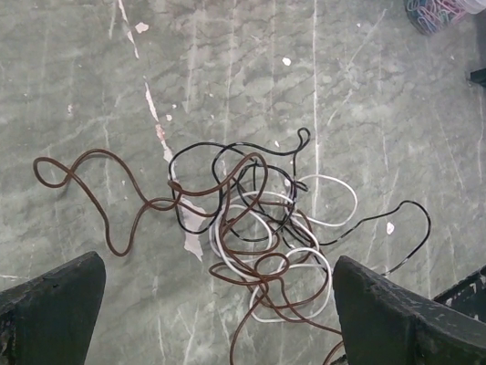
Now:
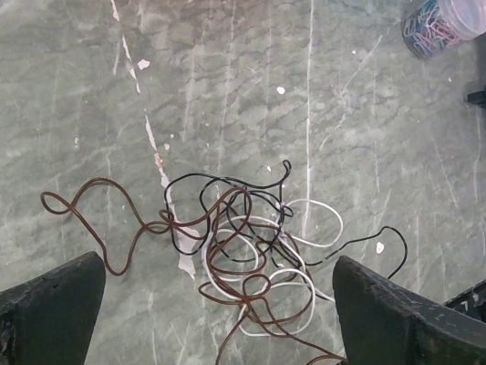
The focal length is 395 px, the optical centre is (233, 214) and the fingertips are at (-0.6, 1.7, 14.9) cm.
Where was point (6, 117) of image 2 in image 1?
out of view
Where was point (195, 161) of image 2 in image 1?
[200, 134]
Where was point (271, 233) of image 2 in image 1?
[281, 212]
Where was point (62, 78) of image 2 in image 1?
[52, 39]
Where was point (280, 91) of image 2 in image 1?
[286, 62]
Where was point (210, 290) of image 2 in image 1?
[222, 271]
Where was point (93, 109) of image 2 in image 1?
[88, 75]
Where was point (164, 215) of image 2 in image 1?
[174, 187]
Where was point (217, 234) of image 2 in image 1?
[229, 209]
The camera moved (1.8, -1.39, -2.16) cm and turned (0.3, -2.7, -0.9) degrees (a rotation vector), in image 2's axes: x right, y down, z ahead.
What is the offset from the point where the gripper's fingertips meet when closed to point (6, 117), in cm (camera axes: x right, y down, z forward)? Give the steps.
Same point in image 1: out of view, so can't triangulate
Depth ≈ 23.3 cm
Right of the camera = (x - centre x) × depth / focal length = (6 - 233) × 23.3 / 395 = -13.4 cm
Down from the camera = (y - centre y) × depth / focal length = (117 - 214) × 23.3 / 395 = -5.7 cm
Offset = (right, down, depth) - fingertips = (-13.4, -5.7, 23.3) - (-0.6, 1.7, 14.9) = (-12.8, -7.4, 8.4) cm
Between the fingers? no
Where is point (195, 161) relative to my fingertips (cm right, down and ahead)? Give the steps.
Same point in image 1: (200, 134)
Lens distortion: small
With the camera's turn undone = (200, 134) rotated by (-0.3, 2.7, 0.9) degrees = (220, 136)
Parallax in x = 220 - 195 = 25 px
Pixels from centre = 220 - 233 = -13 px
Depth = (focal length × move right - pixels from centre × move ahead) / parallax = (395 × 1.8 - (-13) × (-2.16)) / 25 = (711 - 28.08) / 25 = 682.92 / 25 = 27.3 cm
Right of the camera = (x - centre x) × depth / focal length = (195 - 233) × 27.3 / 395 = -2.6 cm
Down from the camera = (y - centre y) × depth / focal length = (161 - 214) × 27.3 / 395 = -3.7 cm
Offset = (right, down, depth) - fingertips = (-2.6, -3.7, 27.3) - (-0.6, 1.7, 14.9) = (-2.0, -5.4, 12.4) cm
Between the fingers? no
